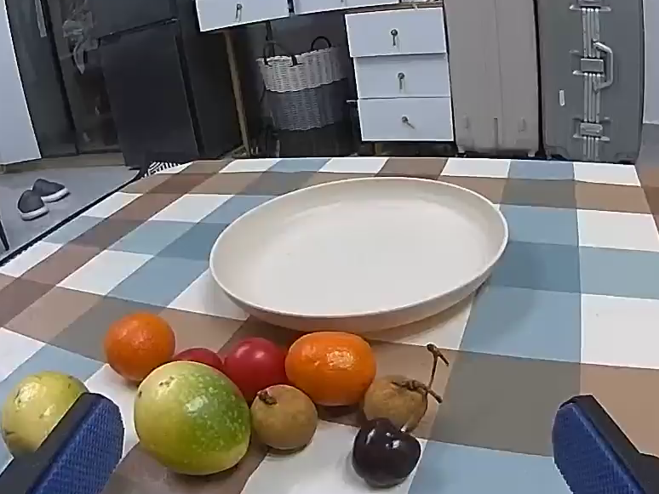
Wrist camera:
Prompt: If you flipped this picture across its vertical axis, on which side of the dark cherry at (386, 452) would the small brown round fruit at (282, 413) be: left or right? Answer in JSON.
Response: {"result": "right"}

Prompt: In the camera image, which way should you move to go from the small brown round fruit at (282, 413) toward the dark cherry at (386, 452), left or right? Answer in JSON.
Response: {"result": "right"}

